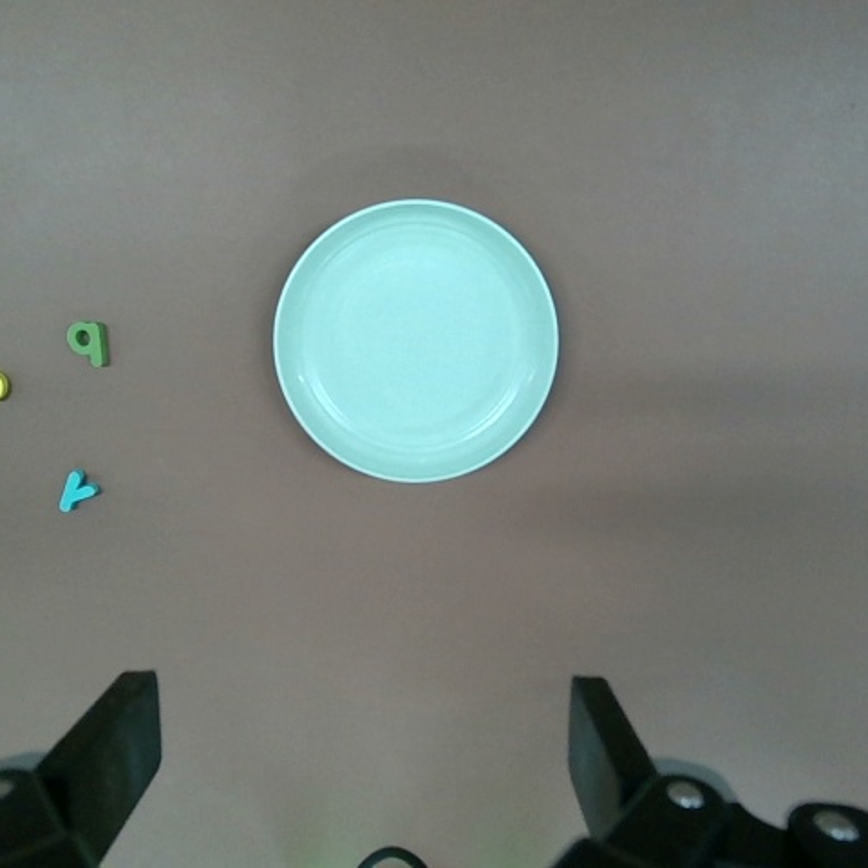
the blue plate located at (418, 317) vertical offset from gripper line, gripper frame (mm; positive means down) = -105
forward TCP travel left to the blue plate (mm) = 354
lateral move to align with the blue plate (mm; positive means left) = -15
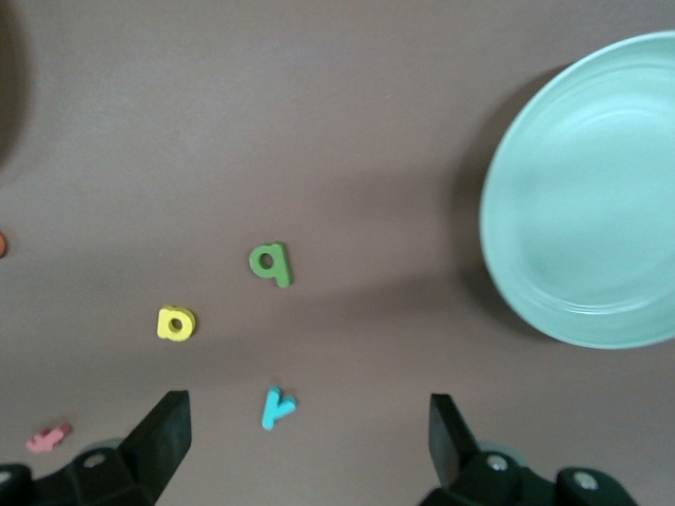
the blue plate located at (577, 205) vertical offset from gripper line, gripper frame (mm; positive means down) = -80
forward TCP travel left to the blue plate (mm) = 120
lateral move to align with the blue plate (mm; count left as positive) = -173
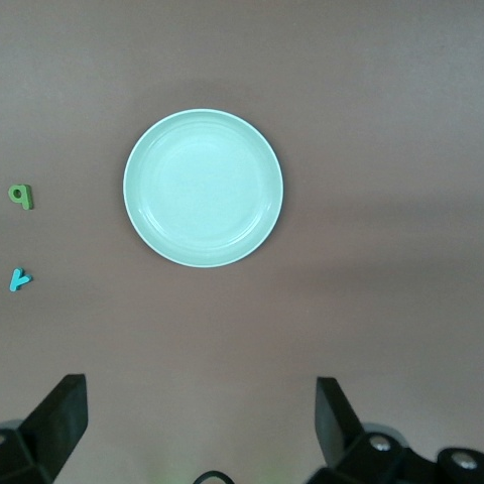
the blue plate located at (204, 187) vertical offset from gripper line, gripper frame (mm; use signs: + is down) = -92
forward TCP travel left to the blue plate (mm) = 354
lateral move to align with the blue plate (mm; positive means left) = 20
